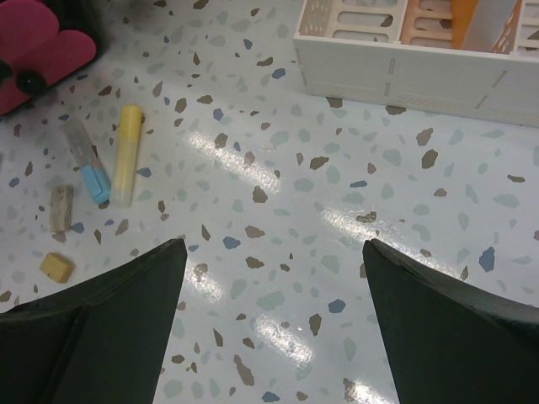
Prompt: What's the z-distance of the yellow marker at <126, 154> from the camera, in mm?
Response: roughly 372 mm

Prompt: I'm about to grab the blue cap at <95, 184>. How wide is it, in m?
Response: roughly 0.023 m

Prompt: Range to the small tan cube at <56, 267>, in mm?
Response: roughly 365 mm

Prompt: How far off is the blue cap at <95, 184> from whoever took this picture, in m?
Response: roughly 0.371 m

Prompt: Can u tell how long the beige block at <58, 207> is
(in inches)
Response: roughly 2.1 in

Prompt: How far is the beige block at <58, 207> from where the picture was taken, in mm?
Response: roughly 381 mm

